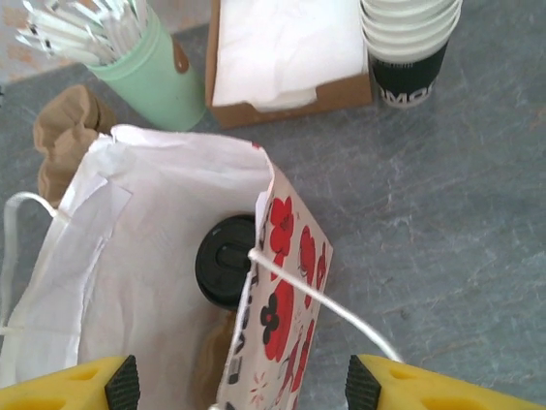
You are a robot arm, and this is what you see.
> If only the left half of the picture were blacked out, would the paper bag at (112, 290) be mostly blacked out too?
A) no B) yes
B
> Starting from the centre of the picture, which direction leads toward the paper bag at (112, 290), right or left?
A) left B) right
A
